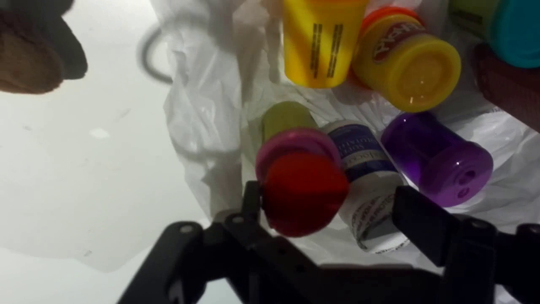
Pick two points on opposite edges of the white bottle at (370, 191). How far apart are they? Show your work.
Physical span ≈ 8.4 cm
Edge pixels: (356, 121), (383, 252)
Span in pixels = sqrt((383 - 356)^2 + (252 - 121)^2) = 134 px
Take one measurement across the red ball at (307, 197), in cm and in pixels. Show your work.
Physical span ≈ 3.8 cm
Edge pixels: (267, 173), (335, 215)
Span in pixels = sqrt((335 - 267)^2 + (215 - 173)^2) = 80 px
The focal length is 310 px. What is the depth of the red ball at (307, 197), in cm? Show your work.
Depth = focal length * physical span / span in pixels = 310 * 3.8 / 80 = 14.7 cm
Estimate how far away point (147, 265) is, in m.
0.094
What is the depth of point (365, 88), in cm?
20.8
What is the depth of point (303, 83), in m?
0.171
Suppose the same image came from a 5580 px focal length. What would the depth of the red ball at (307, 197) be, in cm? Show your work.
Depth = focal length * physical span / span in pixels = 5580 * 3.8 / 80 = 265.1 cm
